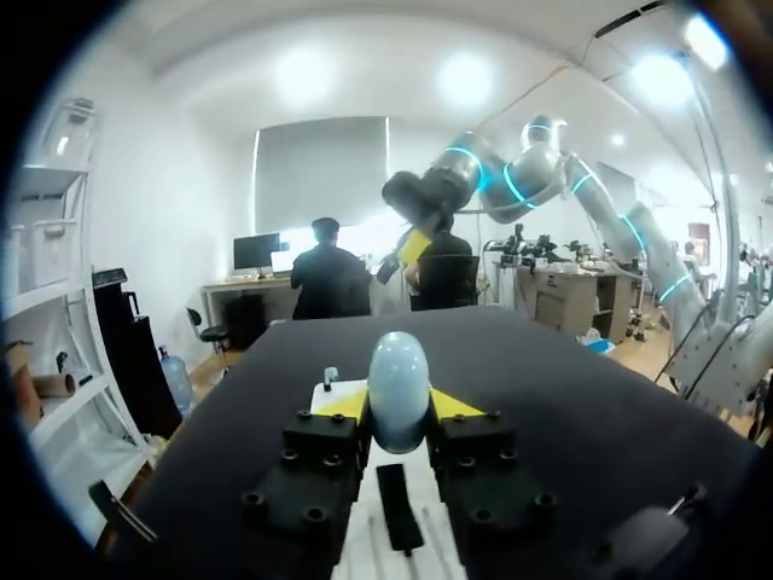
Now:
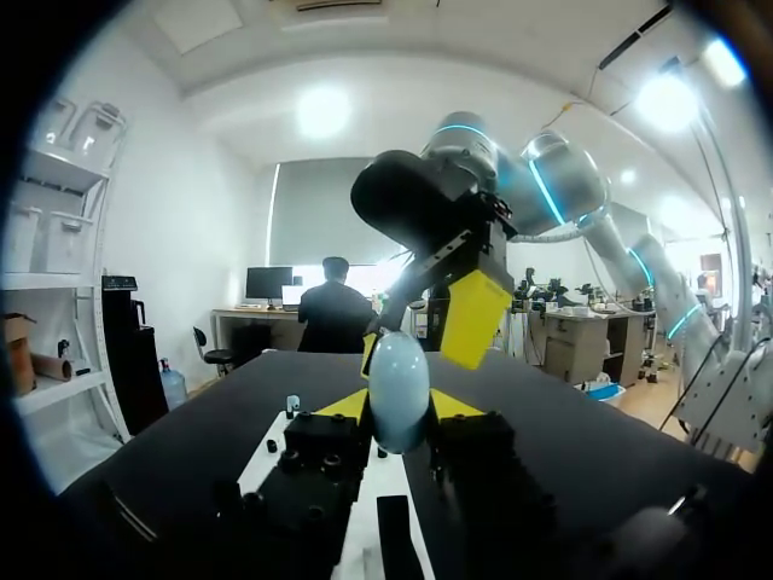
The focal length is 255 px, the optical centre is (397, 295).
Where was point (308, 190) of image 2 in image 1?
[291, 154]
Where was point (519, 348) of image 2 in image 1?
[510, 300]
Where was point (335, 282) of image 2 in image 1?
[326, 244]
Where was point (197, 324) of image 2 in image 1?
[190, 304]
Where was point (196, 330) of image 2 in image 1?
[190, 311]
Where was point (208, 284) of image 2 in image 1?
[196, 261]
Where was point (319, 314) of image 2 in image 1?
[312, 279]
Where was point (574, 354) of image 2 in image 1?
[564, 309]
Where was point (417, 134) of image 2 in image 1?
[404, 92]
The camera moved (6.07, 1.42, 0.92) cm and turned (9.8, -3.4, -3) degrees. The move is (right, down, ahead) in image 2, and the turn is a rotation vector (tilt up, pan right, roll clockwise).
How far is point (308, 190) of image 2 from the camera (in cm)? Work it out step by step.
Same point in image 1: (291, 154)
Lens distortion: too large to triangulate
Depth by eye ≈ 260.2 cm
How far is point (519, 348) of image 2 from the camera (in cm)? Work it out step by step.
Same point in image 1: (510, 300)
Lens distortion: too large to triangulate
Depth by eye ≈ 245.0 cm
